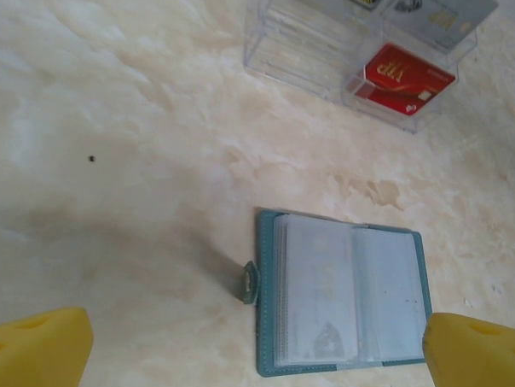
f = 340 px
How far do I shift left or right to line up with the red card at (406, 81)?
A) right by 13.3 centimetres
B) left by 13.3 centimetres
A

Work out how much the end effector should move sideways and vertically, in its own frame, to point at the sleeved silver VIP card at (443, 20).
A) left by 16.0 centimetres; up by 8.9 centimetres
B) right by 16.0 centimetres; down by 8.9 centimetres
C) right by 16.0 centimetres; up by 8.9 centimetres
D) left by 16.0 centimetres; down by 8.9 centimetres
C

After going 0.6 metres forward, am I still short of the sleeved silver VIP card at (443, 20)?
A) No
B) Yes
A

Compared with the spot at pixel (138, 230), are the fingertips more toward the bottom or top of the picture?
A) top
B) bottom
B

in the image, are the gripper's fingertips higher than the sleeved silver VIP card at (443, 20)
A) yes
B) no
B

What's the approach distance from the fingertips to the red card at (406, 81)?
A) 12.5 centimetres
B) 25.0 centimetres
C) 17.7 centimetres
B

